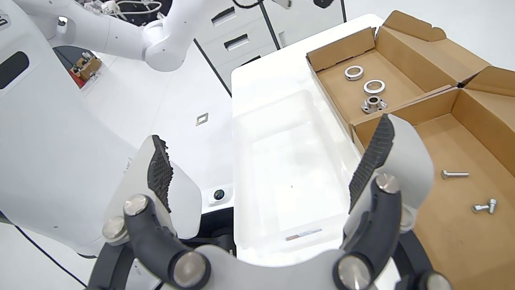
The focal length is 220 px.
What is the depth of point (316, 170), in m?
0.463
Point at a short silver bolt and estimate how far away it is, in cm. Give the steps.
Position in the image: (445, 175)
Endpoints: (440, 174), (469, 174)
Apparent span = 469 - 440 = 29 px
Physical span ≈ 4.7 cm
Depth = focal length * physical span / apparent span = 220 * 4.7 / 29 = 35.7 cm
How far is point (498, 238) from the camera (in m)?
0.278
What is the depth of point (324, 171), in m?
0.453
